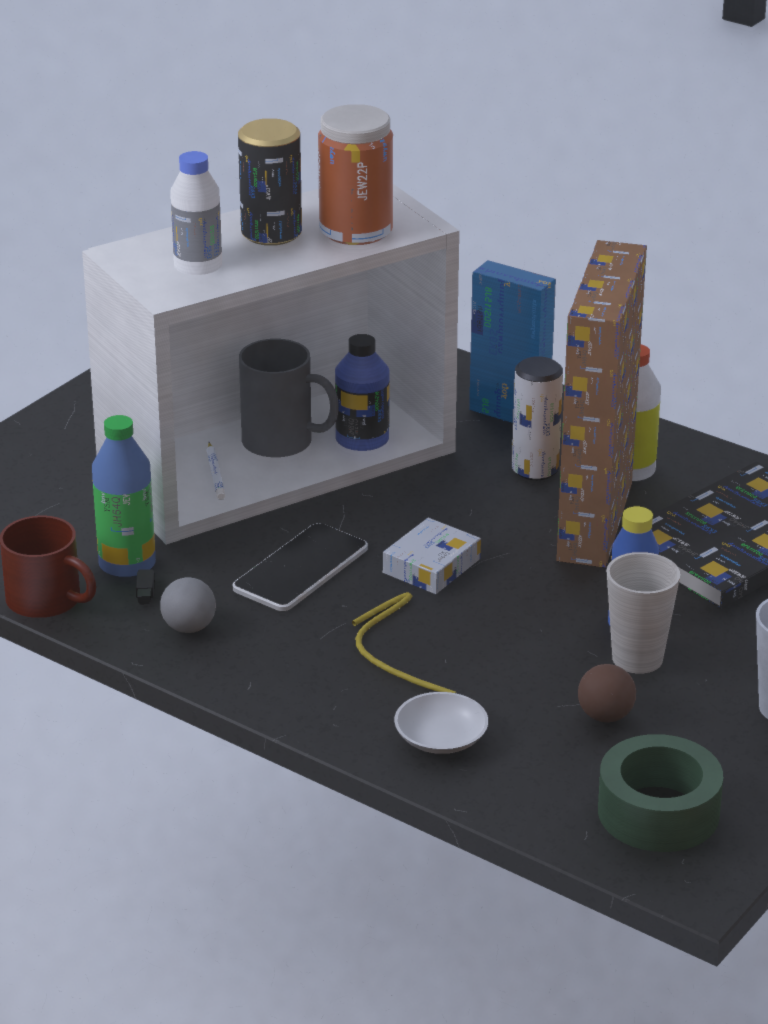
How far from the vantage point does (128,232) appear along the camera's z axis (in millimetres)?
4968

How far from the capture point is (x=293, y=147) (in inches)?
105.34

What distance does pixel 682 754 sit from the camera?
2.368 m

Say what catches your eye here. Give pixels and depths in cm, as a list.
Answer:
- box [431,555]: 268.0 cm

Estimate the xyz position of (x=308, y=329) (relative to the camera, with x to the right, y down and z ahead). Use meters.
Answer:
(-0.087, -0.210, 2.929)

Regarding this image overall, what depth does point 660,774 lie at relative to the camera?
7.842 feet

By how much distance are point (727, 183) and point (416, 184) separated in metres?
0.631

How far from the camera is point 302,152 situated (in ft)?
17.327

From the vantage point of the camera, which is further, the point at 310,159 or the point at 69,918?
the point at 310,159

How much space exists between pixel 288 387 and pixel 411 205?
243 mm

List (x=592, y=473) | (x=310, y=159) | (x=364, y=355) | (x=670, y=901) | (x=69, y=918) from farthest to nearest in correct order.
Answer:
(x=310, y=159) > (x=69, y=918) > (x=364, y=355) > (x=592, y=473) > (x=670, y=901)

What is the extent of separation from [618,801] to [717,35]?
3800 mm

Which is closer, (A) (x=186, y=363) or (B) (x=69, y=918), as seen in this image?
(A) (x=186, y=363)

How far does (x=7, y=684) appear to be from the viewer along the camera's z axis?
3.723m

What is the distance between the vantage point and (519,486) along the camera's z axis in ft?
9.340

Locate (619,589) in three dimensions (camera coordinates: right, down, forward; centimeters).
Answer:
(23.1, 7.6, 249.5)

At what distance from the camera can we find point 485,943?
128.20 inches

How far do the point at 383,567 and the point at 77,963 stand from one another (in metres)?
0.833
